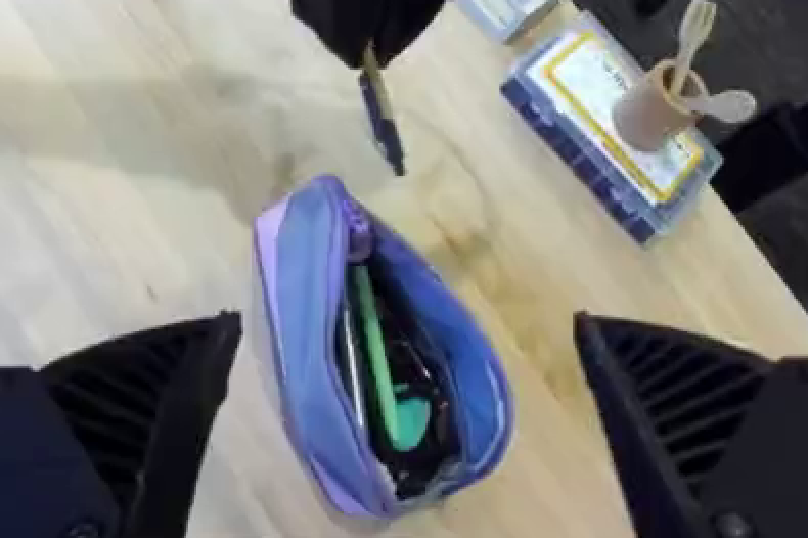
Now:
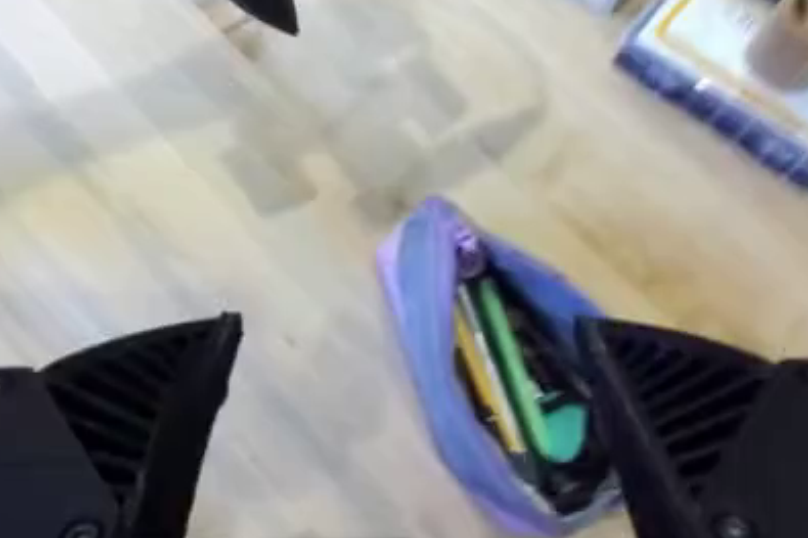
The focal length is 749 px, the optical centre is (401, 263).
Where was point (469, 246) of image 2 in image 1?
[362, 230]
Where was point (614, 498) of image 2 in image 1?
[447, 487]
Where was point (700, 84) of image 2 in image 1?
[571, 127]
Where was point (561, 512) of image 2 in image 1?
[399, 498]
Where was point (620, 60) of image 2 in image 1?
[507, 88]
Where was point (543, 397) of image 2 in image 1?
[396, 387]
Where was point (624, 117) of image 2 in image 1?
[502, 142]
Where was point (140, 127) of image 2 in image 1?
[21, 37]
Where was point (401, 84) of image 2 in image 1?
[304, 57]
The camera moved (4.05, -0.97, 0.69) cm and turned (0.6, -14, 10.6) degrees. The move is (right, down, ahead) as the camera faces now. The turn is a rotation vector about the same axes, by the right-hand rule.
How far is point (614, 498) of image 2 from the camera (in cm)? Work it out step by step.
Match in image 1: (447, 487)
Lens distortion: small
Without the rotation = (447, 487) rotated by (-0.6, 14, -10.6) degrees = (681, 477)
Disparity in x = 681 − 614 = 67 px
Pixels from centre = 681 − 401 = 280 px
Depth = (focal length × move right − pixels from centre × move ahead) ÷ disparity = (749 × 4.05 − 280 × 0.69) ÷ 67 = (3033.45 − 193.2) ÷ 67 = 2840.25 ÷ 67 = 42.4 cm
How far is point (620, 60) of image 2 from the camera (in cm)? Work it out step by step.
Match in image 1: (507, 88)
Lens distortion: small
Without the rotation = (507, 88) rotated by (-0.6, 14, -10.6) degrees = (666, 51)
Disparity in x = 666 − 620 = 46 px
Pixels from centre = 666 − 401 = 265 px
Depth = (focal length × move right − pixels from centre × move ahead) ÷ disparity = (749 × 4.05 − 265 × 0.69) ÷ 46 = (3033.45 − 182.85) ÷ 46 = 2850.6 ÷ 46 = 62.0 cm
